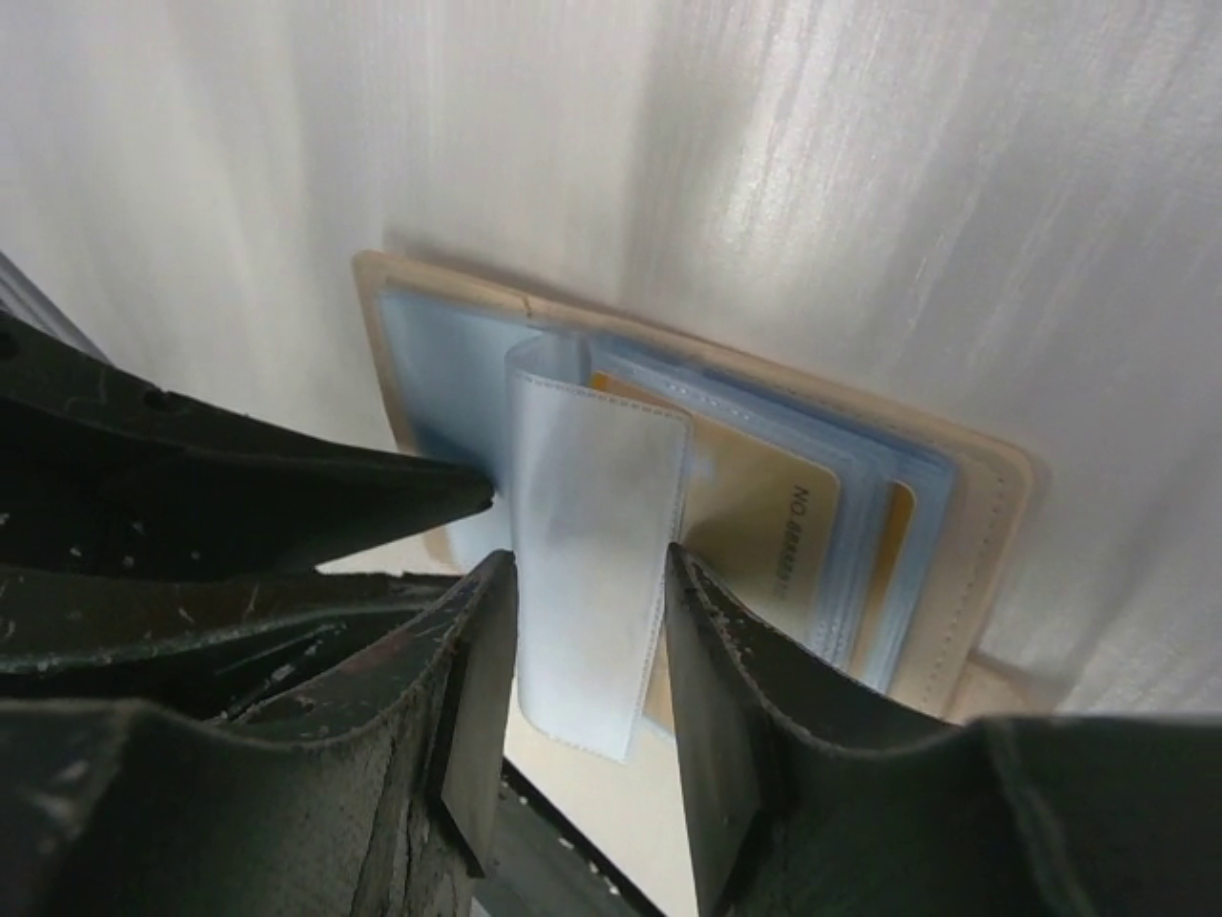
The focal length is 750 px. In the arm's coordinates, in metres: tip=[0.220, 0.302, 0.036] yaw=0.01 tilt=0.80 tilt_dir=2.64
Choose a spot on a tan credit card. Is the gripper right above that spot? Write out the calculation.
Tan credit card: pixel (755, 505)
Going straight down, the gripper lands at: (633, 538)
Offset right in the picture ≈ 0.024 m
Offset up in the picture ≈ 0.017 m
Picture right, in the arm's axes = (cos(yaw), sin(yaw)) = (cos(0.01), sin(0.01)) = (1.000, 0.010)
Picture up, in the arm's axes = (-sin(yaw), cos(yaw)) = (-0.010, 1.000)
Move = offset right · picture right + offset up · picture up = 0.024 · (1.000, 0.010) + 0.017 · (-0.010, 1.000) = (0.024, 0.017) m
Target = tip + move = (0.220, 0.302) + (0.024, 0.017) = (0.244, 0.319) m
Length of the move = √(0.024² + 0.017²) = 0.029 m
Lined up (within 0.02 m)? 0.029 ≥ 0.02, so no
